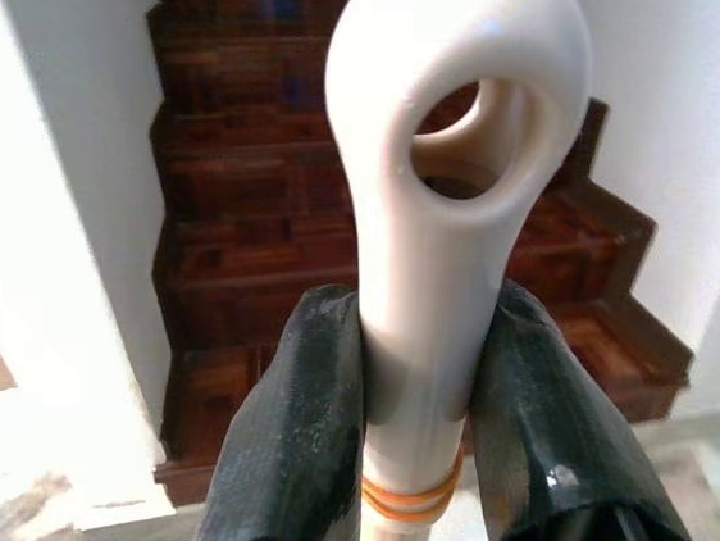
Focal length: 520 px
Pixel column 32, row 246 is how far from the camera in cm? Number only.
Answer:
57.4
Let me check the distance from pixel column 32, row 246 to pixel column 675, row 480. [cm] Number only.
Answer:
117.5
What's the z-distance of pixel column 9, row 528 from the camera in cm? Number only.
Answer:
91.6
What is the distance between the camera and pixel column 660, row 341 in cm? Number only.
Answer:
98.2
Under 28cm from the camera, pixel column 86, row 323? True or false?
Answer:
False
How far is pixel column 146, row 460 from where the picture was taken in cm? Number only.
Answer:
81.5
